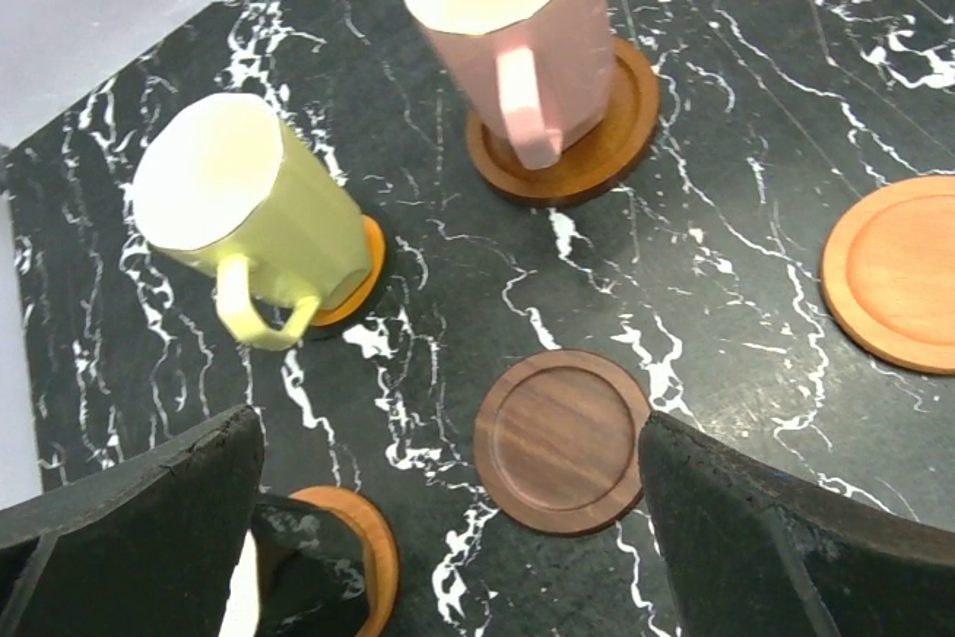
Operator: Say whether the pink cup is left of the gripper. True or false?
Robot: false
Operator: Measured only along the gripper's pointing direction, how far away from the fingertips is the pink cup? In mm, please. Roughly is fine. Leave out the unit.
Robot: 172
